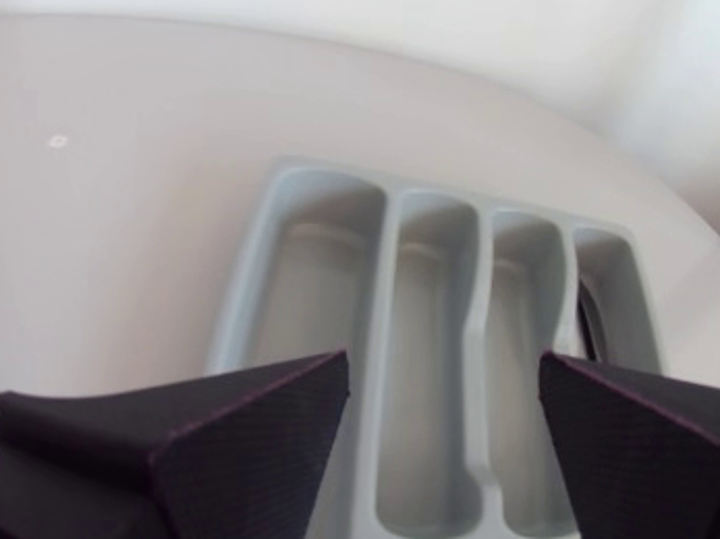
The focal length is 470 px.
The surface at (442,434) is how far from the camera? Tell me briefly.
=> Seen from the camera, the surface at (442,434) lies at a depth of 27.3 cm.
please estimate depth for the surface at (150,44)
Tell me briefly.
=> The surface at (150,44) sits 50.2 cm from the camera.
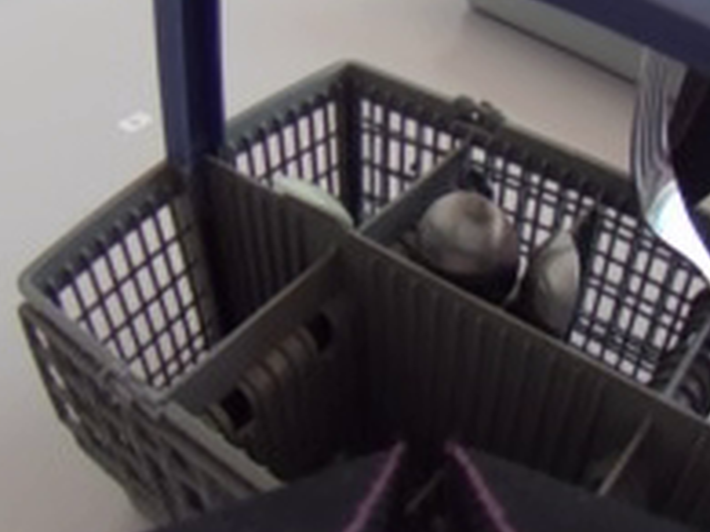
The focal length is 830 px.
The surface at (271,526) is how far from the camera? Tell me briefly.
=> Seen from the camera, the surface at (271,526) lies at a depth of 7.2 cm.
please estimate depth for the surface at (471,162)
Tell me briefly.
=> The surface at (471,162) sits 28.0 cm from the camera.
